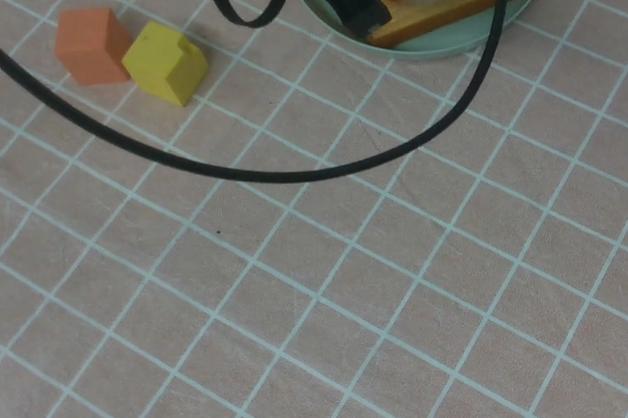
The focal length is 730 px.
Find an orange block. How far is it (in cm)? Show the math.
Pixel: (94, 39)
Edges: (90, 9), (96, 84)
Apparent span = sqrt((96 - 90)**2 + (84 - 9)**2) = 75 px
Physical span ~ 4.9 cm
Depth = focal length * physical span / apparent span = 730 * 4.9 / 75 = 47.7 cm
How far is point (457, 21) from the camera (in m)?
0.512
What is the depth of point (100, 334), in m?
0.446
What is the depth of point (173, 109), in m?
0.503
